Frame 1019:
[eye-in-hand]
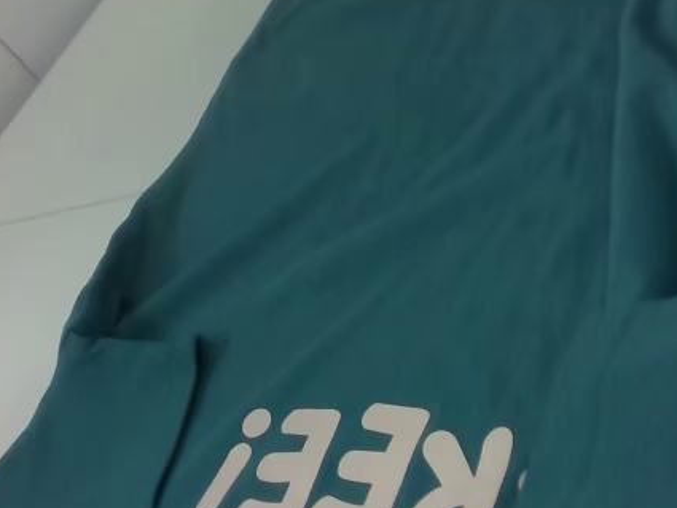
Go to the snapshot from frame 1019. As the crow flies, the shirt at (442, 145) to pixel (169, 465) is 19.4 cm.
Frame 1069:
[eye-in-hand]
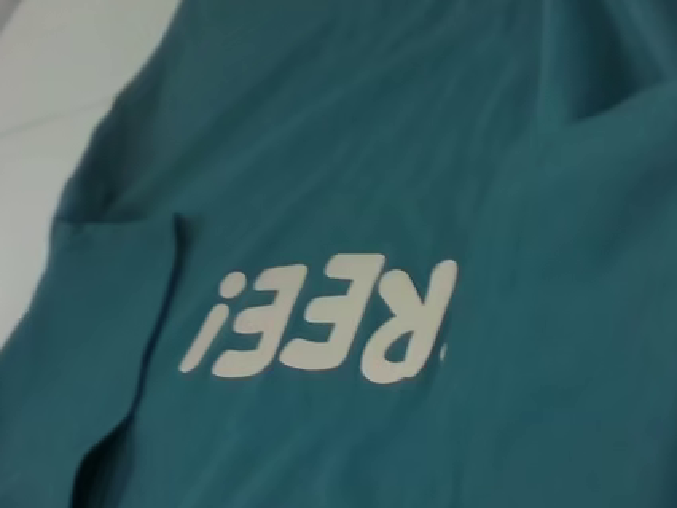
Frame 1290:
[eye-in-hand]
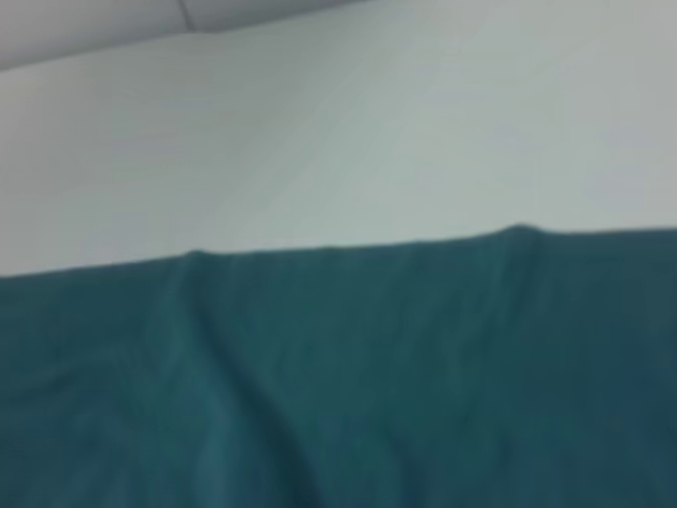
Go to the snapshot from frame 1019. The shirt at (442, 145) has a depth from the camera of 46.1 cm.
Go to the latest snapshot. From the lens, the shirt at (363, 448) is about 38.8 cm away.
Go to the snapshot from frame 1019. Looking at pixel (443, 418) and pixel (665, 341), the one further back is pixel (443, 418).
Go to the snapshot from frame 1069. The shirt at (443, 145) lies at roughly 39.7 cm from the camera.
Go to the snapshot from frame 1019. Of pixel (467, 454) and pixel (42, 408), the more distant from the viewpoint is pixel (42, 408).
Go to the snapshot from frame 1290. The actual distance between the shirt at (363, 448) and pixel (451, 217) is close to 17.4 cm.
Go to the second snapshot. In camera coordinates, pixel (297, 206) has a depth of 44.0 cm.
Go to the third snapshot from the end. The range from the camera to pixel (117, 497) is 42.0 cm.
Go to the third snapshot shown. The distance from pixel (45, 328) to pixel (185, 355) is 11.1 cm.
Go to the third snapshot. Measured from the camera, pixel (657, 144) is 52.1 cm away.
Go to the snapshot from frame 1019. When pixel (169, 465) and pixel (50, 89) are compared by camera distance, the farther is pixel (50, 89).
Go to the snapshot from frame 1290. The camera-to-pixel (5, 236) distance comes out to 68.3 cm.
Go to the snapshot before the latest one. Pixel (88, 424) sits 43.8 cm from the camera.
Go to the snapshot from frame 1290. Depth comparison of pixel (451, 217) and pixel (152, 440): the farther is pixel (451, 217).
